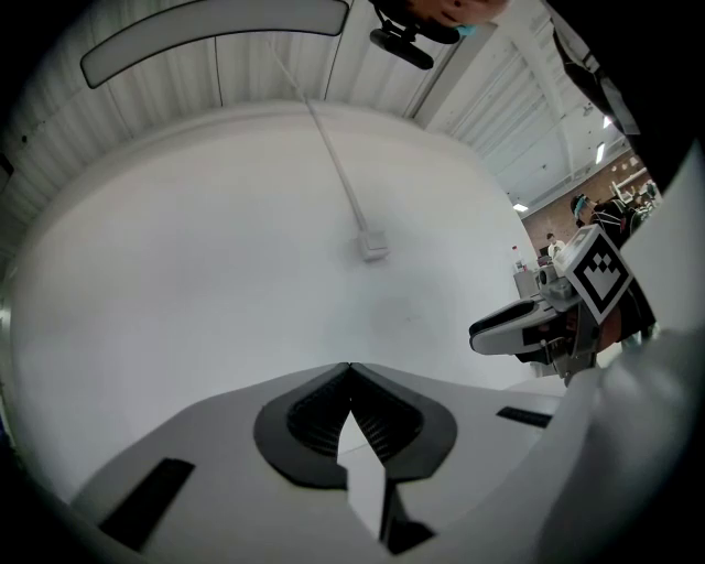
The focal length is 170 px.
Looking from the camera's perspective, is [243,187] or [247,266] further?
[243,187]

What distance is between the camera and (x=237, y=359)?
35.8cm

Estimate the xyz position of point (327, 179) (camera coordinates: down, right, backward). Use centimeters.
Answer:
(-40.1, -8.2, -58.0)

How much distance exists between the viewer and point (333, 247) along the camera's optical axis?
509 millimetres

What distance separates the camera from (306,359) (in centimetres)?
40.7

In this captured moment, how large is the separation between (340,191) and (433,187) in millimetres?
546

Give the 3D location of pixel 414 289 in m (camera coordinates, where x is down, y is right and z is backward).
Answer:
(0.023, 0.228, -0.555)

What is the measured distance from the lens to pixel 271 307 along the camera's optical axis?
416mm

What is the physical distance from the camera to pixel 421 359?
0.494 m

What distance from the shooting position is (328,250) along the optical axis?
502 mm

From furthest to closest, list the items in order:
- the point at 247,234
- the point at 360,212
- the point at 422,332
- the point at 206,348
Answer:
the point at 360,212, the point at 422,332, the point at 247,234, the point at 206,348

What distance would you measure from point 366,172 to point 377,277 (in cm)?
48.2

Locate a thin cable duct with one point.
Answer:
[334,156]

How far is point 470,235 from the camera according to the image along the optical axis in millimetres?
758

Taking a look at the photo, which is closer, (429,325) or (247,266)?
(247,266)

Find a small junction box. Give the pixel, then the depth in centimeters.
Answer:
(376, 252), 49.5 centimeters

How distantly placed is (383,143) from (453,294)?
878mm

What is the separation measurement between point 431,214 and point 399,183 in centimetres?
20.6

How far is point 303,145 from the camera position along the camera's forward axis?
0.603m
